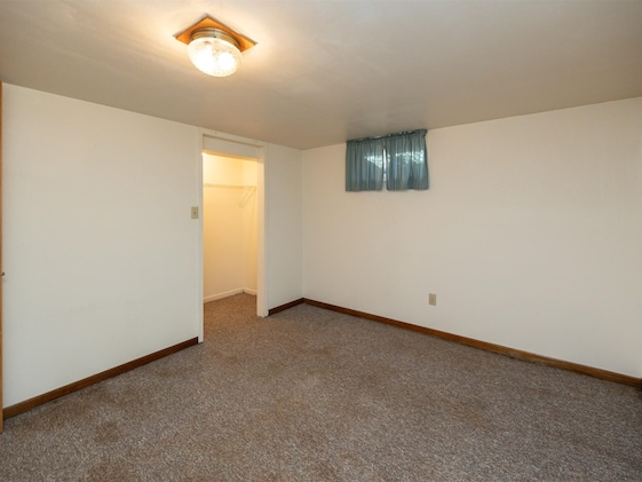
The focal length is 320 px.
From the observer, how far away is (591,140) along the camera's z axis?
2.48 metres

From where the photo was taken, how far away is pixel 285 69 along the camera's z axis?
6.00 ft

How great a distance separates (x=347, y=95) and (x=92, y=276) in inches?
92.7

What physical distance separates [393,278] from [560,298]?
1.53 m

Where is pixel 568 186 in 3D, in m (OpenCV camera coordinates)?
(2.02, -0.45, 2.59)

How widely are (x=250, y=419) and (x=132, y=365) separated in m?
1.30

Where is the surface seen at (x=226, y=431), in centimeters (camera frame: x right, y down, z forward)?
(-58, 115, 190)

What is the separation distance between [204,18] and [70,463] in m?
2.31

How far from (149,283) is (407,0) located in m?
2.75

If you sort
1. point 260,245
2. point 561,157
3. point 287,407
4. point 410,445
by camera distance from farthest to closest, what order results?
point 260,245 > point 561,157 > point 287,407 > point 410,445

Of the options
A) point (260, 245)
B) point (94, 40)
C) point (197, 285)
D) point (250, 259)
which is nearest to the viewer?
point (94, 40)

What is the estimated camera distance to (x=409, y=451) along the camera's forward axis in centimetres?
175

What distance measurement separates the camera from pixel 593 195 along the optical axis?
250cm

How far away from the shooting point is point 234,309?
4.25 m

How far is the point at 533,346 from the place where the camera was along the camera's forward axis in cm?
281

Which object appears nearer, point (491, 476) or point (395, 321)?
point (491, 476)

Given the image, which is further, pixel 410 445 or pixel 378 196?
pixel 378 196

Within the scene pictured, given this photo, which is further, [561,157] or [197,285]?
[197,285]

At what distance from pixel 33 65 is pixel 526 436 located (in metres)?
3.55

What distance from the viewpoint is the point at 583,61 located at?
176 centimetres

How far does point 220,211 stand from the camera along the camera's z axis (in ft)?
15.6

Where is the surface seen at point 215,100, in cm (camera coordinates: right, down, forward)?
(-78, -104, 233)

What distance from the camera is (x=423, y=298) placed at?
342 centimetres
